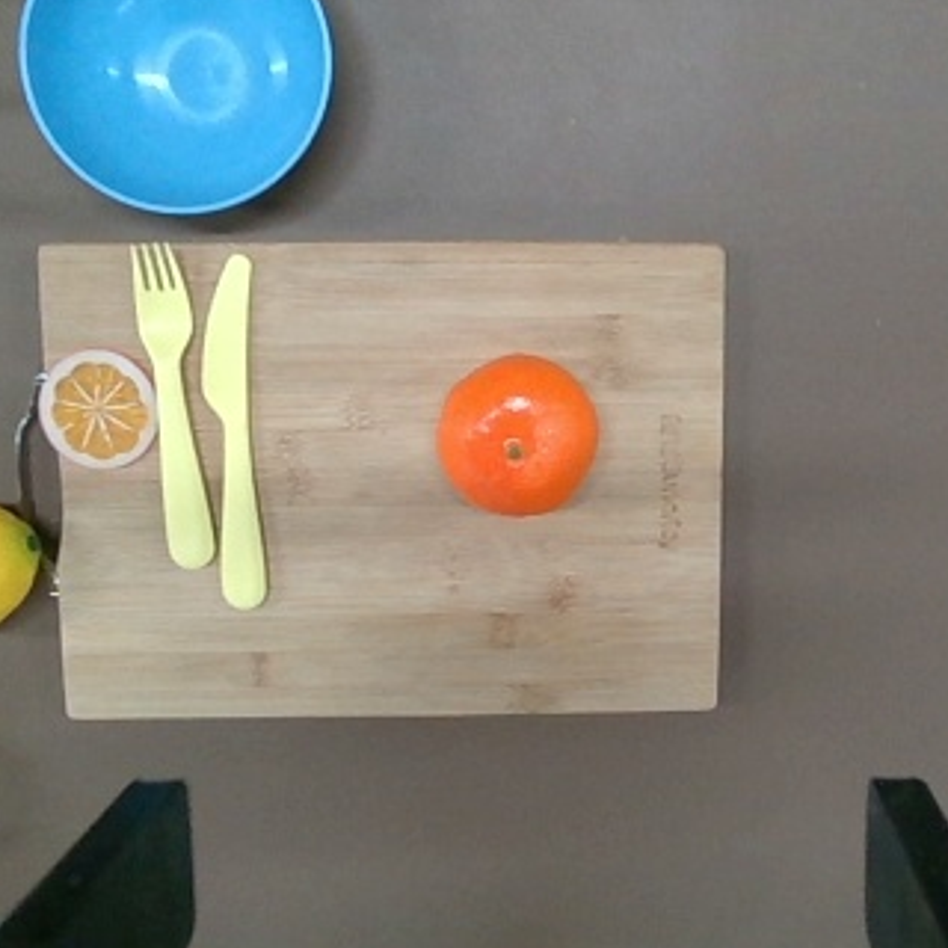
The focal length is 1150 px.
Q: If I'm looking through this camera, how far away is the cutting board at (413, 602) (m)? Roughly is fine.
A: approximately 0.58m
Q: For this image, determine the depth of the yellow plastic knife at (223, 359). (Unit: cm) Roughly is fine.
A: approximately 55cm
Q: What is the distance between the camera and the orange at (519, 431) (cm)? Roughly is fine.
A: approximately 51cm
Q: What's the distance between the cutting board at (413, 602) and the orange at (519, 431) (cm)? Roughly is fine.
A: approximately 13cm
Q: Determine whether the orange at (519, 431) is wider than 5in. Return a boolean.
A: false
